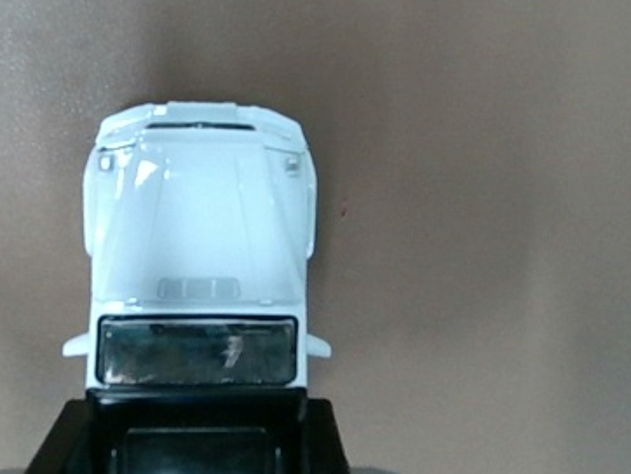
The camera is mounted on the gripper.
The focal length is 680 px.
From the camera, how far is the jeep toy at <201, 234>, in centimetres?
14.1 cm
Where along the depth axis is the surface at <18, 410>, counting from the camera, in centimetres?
17.9 cm
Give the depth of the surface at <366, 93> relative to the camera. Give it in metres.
0.169 m
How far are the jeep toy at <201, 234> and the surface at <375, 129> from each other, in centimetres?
5.7 cm
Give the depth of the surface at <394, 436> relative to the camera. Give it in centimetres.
20.4 cm
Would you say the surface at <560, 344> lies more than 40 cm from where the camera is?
no
